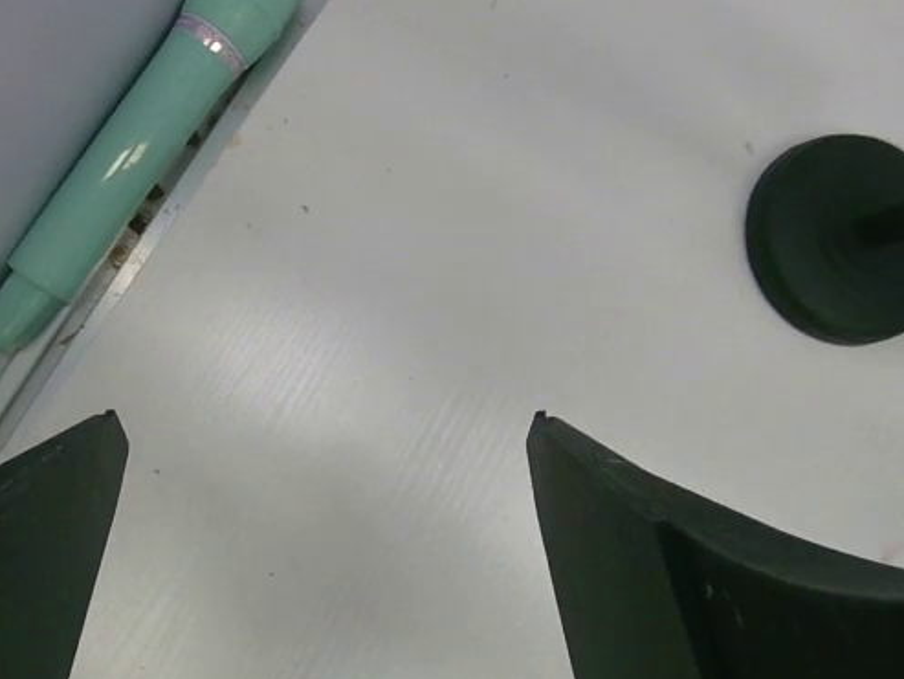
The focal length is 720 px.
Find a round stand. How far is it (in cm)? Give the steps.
Position in the image: (840, 217)
Edges: (841, 136), (841, 344)
Size in pixels = 344 - 136 = 208 px
True size ≈ 10.6 cm
Depth = focal length · true size / size in pixels = 720 · 10.6 / 208 = 36.7 cm
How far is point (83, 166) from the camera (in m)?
0.321
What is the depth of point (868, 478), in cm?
36.3
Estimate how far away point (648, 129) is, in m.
0.369
